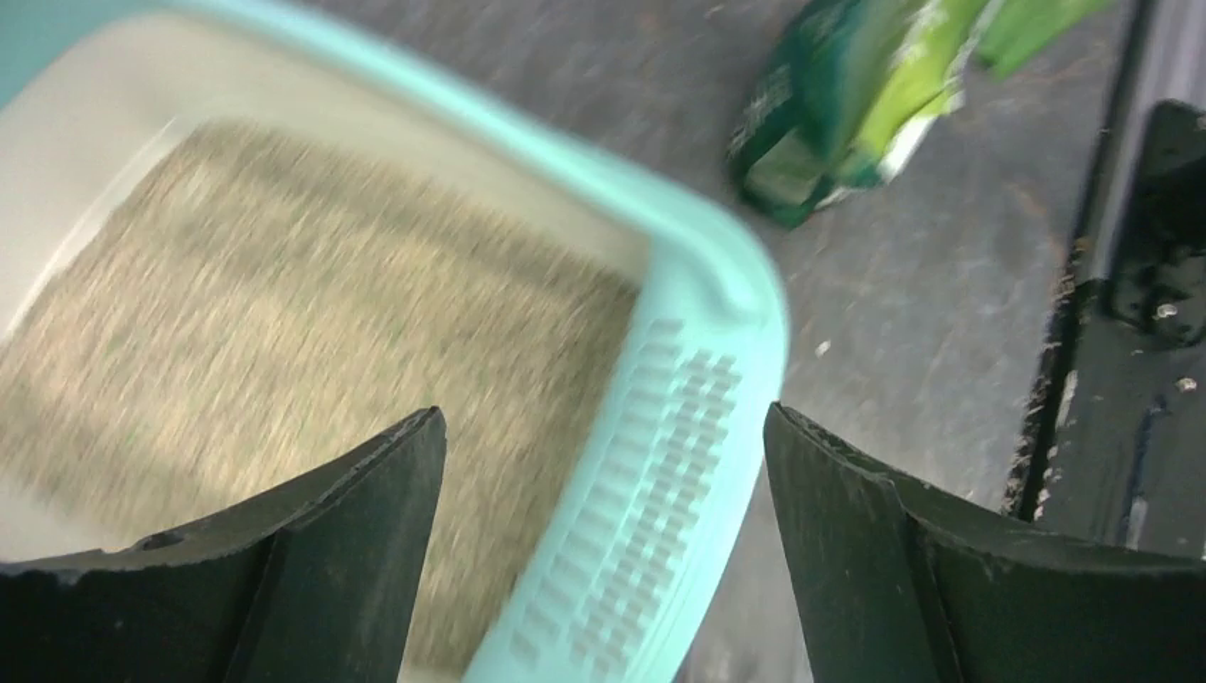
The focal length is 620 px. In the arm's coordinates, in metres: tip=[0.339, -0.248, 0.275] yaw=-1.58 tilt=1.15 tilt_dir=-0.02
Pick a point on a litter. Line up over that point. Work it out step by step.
Litter: at (283, 327)
Where the gripper would land: (601, 466)
Gap right in the image ~ -0.211 m
Gap up in the image ~ 0.096 m
Image right, in the arm's axes = (cos(yaw), sin(yaw)) = (cos(-1.58), sin(-1.58)) = (-0.009, -1.000)
Image up, in the arm's axes = (-sin(yaw), cos(yaw)) = (1.000, -0.009)
Move = gap right * image right + gap up * image up = -0.211 * (-0.009, -1.000) + 0.096 * (1.000, -0.009) = (0.098, 0.210) m
Target = tip + move = (0.339, -0.248) + (0.098, 0.210) = (0.437, -0.038) m
Length of the move = sqrt(0.098**2 + 0.210**2) = 0.232 m
Lined up before the move (within 0.02 m)? 0.232 >= 0.02, so no
